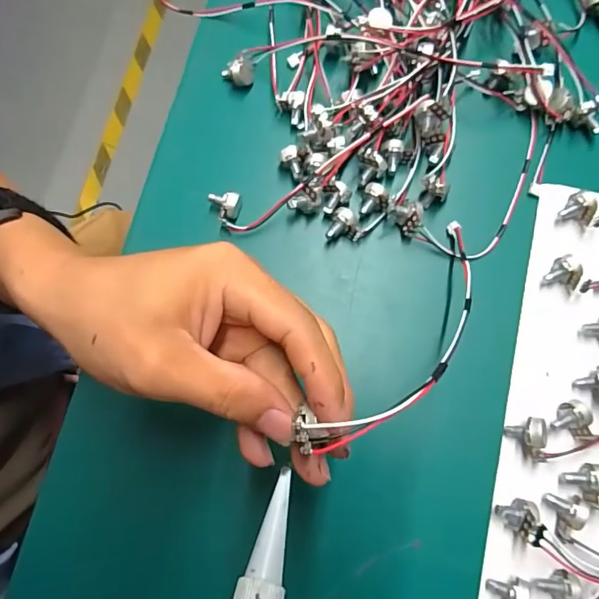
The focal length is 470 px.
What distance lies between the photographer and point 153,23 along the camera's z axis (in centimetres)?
123.8

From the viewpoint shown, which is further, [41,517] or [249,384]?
[41,517]

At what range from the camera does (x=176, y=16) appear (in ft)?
4.093

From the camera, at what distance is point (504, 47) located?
0.320 m

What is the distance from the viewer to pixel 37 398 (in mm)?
372

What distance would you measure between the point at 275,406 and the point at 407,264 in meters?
0.158

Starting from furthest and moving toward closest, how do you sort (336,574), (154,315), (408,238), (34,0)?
1. (34,0)
2. (408,238)
3. (336,574)
4. (154,315)

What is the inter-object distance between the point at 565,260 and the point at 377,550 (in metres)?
0.200

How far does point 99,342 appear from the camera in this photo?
174mm

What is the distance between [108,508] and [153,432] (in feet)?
0.149

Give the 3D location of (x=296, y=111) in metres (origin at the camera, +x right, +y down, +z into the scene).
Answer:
(-0.002, -0.123, 0.312)

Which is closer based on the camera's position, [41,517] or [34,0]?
[41,517]

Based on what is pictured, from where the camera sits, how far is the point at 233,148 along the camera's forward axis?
0.329m

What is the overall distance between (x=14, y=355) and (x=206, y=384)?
8.72 inches

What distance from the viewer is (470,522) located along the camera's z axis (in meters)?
0.265

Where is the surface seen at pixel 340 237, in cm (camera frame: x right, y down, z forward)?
(2.6, -4.0, 30.4)

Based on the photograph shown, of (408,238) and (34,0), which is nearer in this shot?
(408,238)

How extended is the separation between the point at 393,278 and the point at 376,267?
0.042ft

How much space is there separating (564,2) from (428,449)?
0.325 meters

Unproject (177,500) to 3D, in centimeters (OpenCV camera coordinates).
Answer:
(-6.6, 11.0, 25.9)

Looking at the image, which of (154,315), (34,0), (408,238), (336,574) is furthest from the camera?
(34,0)

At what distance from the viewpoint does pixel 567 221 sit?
0.296 meters

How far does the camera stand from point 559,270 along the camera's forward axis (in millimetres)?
284
